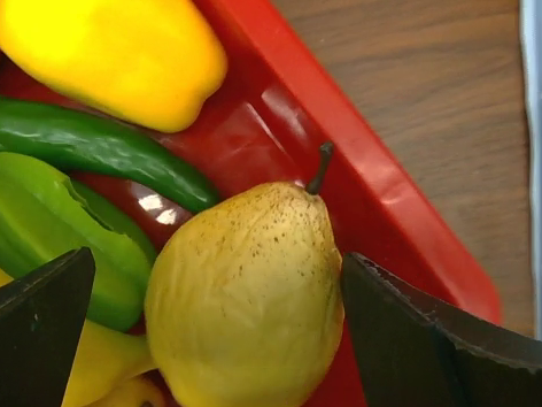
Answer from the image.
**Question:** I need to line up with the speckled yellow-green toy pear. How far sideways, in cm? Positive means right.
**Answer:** +1

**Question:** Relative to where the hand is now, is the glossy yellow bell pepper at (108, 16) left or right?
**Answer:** left

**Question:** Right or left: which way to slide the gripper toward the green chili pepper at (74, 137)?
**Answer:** left

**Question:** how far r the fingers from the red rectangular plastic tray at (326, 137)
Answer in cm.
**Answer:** 5

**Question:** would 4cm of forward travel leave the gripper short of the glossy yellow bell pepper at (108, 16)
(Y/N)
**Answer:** Y

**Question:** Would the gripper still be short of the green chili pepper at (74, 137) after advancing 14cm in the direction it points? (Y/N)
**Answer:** N

